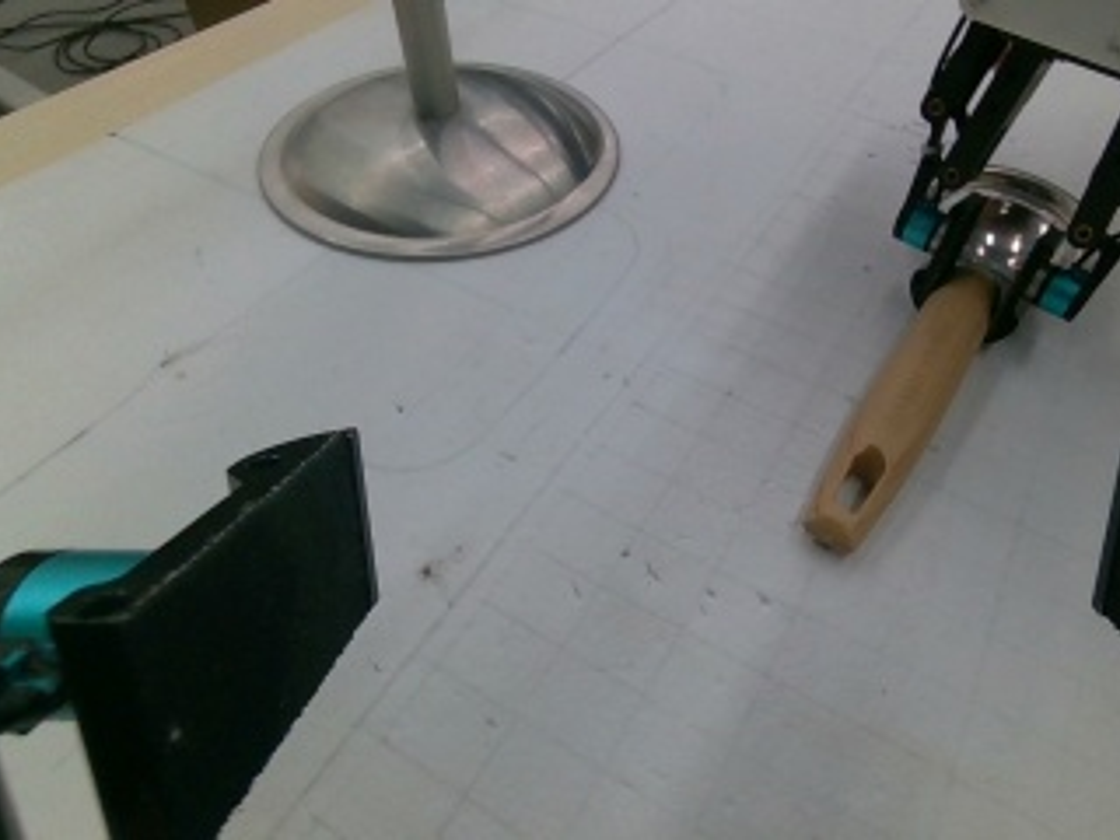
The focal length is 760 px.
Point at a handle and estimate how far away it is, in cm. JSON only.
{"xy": [922, 372], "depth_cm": 23.7}
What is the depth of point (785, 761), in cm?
17.7
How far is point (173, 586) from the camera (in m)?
0.062
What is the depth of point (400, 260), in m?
0.279
